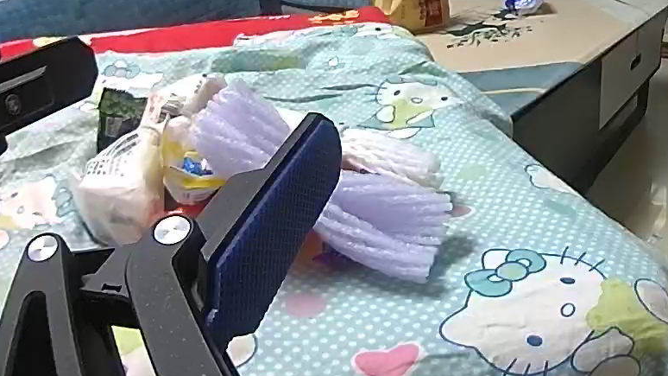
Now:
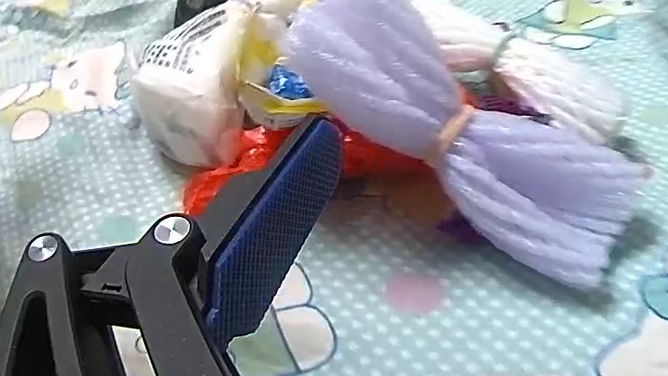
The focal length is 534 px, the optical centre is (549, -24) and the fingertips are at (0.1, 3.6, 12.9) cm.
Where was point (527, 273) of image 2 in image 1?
[380, 280]
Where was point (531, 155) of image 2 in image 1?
[363, 193]
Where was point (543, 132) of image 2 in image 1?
[370, 179]
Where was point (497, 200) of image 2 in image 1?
[345, 224]
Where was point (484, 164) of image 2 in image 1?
[333, 202]
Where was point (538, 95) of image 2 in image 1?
[369, 163]
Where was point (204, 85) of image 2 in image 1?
[135, 181]
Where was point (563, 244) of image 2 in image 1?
[396, 250]
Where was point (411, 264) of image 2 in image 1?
[300, 287]
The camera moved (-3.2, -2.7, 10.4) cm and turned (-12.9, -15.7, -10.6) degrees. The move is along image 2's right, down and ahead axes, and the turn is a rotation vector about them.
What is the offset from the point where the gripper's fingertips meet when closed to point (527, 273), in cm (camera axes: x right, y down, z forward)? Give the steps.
In image 1: (380, 280)
Lens distortion: too large to triangulate
Depth ≈ 19.1 cm
Right of the camera ≈ -0.9 cm
Down from the camera ≈ 12.0 cm
From the fingertips = (right, down, depth) - fingertips = (-0.9, 12.0, 19.1) - (0.1, 3.6, 12.9) = (-1.0, 8.4, 6.2) cm
Would the fingertips close on that exact spot? no
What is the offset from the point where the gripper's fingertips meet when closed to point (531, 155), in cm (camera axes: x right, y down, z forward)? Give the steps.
In image 1: (363, 193)
Lens distortion: too large to triangulate
Depth ≈ 20.3 cm
Right of the camera ≈ -0.7 cm
Down from the camera ≈ 7.1 cm
From the fingertips = (right, down, depth) - fingertips = (-0.7, 7.1, 20.3) - (0.1, 3.6, 12.9) = (-0.8, 3.5, 7.4) cm
Would the fingertips close on that exact spot? no
